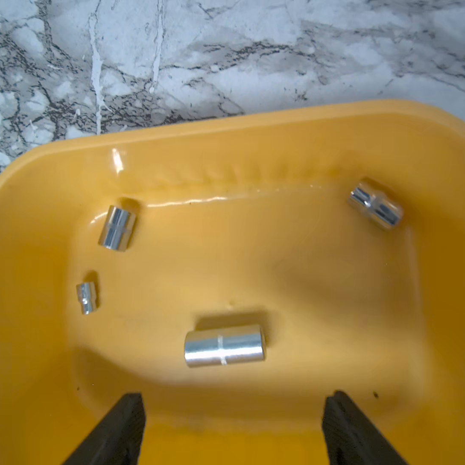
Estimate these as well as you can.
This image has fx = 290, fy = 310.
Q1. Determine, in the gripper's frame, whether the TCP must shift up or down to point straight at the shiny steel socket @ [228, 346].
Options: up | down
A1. down

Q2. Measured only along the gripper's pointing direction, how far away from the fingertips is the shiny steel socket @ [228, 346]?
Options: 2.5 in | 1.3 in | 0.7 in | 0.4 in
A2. 2.5 in

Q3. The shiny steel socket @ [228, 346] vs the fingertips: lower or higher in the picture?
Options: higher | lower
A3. higher

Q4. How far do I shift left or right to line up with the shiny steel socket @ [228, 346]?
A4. Left: 0.2 in.

